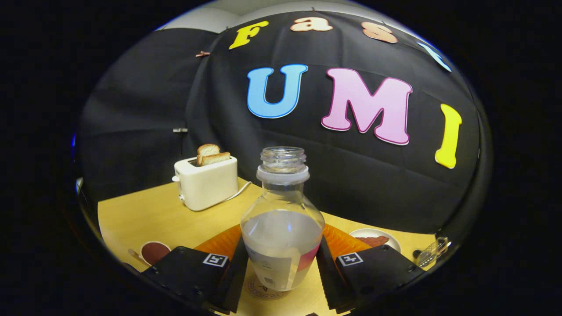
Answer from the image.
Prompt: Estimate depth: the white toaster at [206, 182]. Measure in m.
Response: 0.387m

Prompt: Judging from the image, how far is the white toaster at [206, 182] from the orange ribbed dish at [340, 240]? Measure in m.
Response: 0.406m

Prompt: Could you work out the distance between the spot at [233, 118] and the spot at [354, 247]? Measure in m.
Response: 0.781m

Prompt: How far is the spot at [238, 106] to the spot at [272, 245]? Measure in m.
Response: 0.761m

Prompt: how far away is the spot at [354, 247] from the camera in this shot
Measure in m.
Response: 0.081m

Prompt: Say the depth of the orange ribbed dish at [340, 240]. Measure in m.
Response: 0.095m

